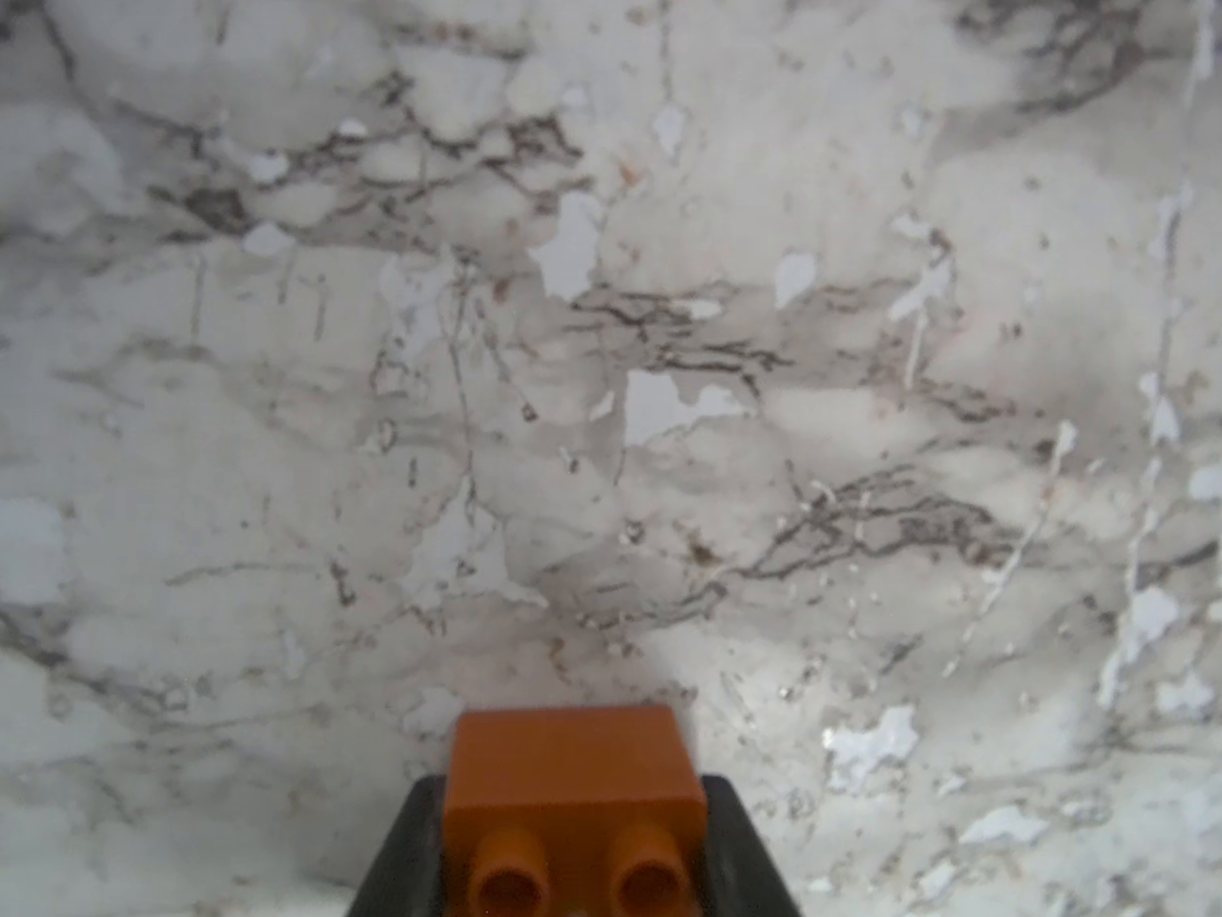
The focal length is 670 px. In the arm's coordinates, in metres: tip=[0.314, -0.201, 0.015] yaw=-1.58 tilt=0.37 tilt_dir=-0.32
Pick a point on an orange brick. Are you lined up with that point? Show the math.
Orange brick: pixel (574, 802)
Going straight down, the gripper lands at: (555, 806)
Gap right in the picture ≈ 0.000 m
Gap up in the picture ≈ 0.011 m
Picture right, in the arm's axes = (cos(yaw), sin(yaw)) = (cos(-1.58), sin(-1.58)) = (-0.009, -1.000)
Picture up, in the arm's axes = (-sin(yaw), cos(yaw)) = (1.000, -0.009)
Move = gap right × picture right + gap up × picture up = 0.000 × (-0.009, -1.000) + 0.011 × (1.000, -0.009) = (0.011, 0.000) m
Target = tip + move = (0.314, -0.201) + (0.011, 0.000) = (0.325, -0.201) m
Length of the move = √(0.011² + 0.000²) = 0.011 m
Lined up (within 0.02 m)? 0.011 < 0.02, so yes
